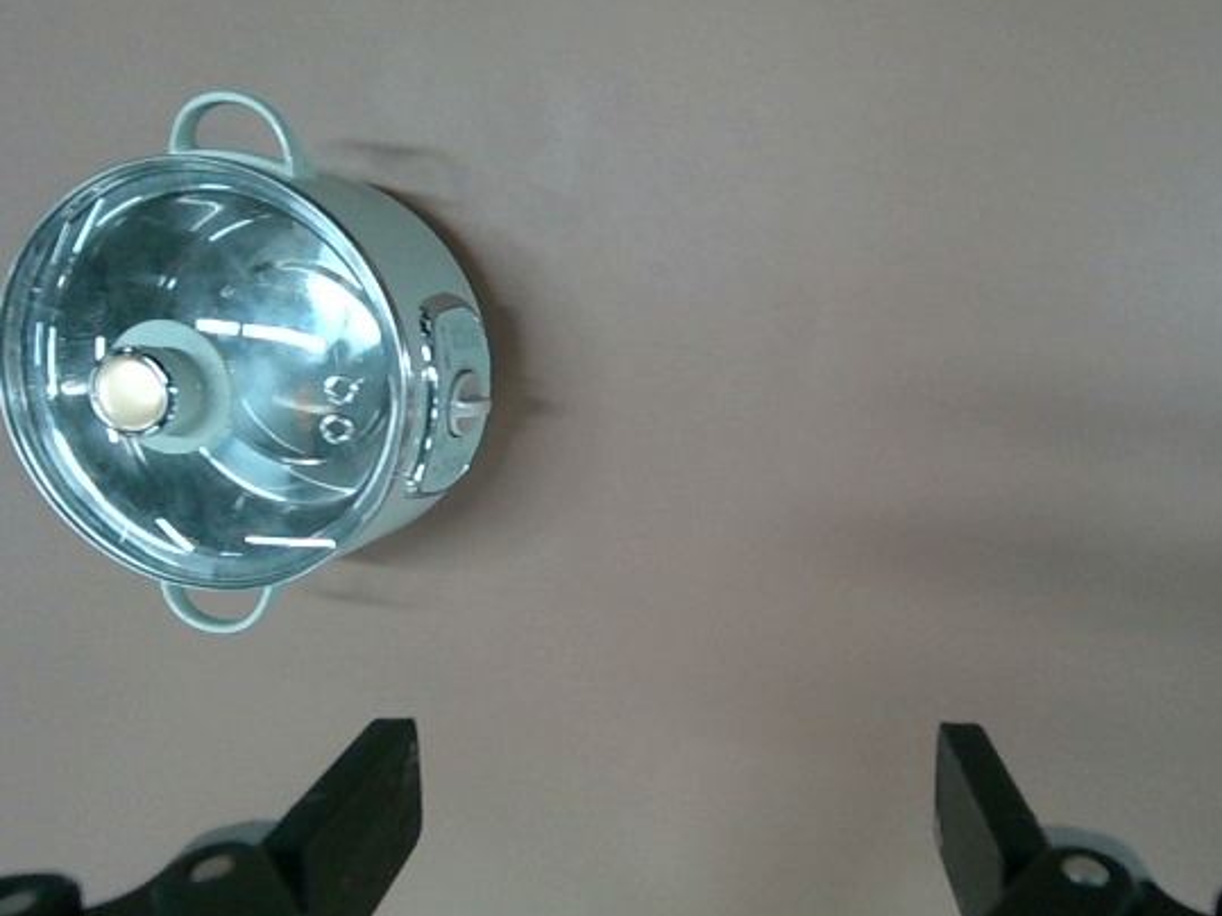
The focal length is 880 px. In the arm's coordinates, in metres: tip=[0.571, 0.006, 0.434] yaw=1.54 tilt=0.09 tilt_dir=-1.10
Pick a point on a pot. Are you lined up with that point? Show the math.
Pot: pixel (198, 388)
Spot straight below the gripper: (771, 443)
Gap right in the picture ≈ -0.286 m
Gap up in the picture ≈ 0.053 m
Picture right, in the arm's axes = (cos(yaw), sin(yaw)) = (cos(1.54), sin(1.54)) = (0.031, 1.000)
Picture up, in the arm's axes = (-sin(yaw), cos(yaw)) = (-1.000, 0.031)
Move = gap right × picture right + gap up × picture up = -0.286 × (0.031, 1.000) + 0.053 × (-1.000, 0.031) = (-0.062, -0.284) m
New position = tip + move = (0.571, 0.006) + (-0.062, -0.284) = (0.509, -0.278) m
Length of the move = √((-0.062)² + (-0.284)²) = 0.291 m
Lined up (within 0.02 m)? 0.291 ≥ 0.02, so no
